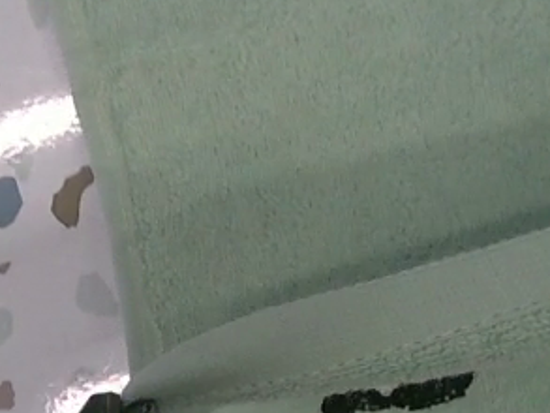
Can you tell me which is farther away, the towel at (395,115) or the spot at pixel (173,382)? towel at (395,115)
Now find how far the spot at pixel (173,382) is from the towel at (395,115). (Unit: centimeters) 10.3
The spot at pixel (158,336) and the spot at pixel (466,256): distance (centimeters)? 9.2
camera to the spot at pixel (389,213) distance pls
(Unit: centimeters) 21.8
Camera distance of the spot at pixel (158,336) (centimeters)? 22.2
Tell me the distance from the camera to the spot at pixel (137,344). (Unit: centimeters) 22.2
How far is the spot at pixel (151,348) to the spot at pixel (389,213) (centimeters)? 8.2
